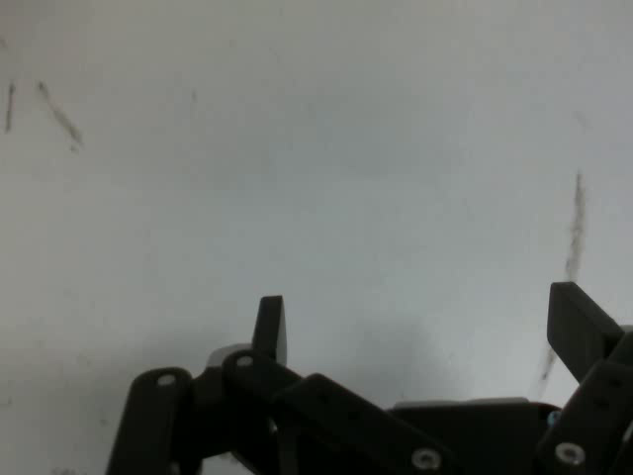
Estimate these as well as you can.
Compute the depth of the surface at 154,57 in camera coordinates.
That's 30.9cm.

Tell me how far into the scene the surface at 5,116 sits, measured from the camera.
I'd say 29.9cm.

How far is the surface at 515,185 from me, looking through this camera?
29.3cm or so.

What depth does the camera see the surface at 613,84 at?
Around 30.7cm.

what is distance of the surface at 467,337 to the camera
I'd estimate 27.3cm.

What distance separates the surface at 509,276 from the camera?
Roughly 28.1cm.

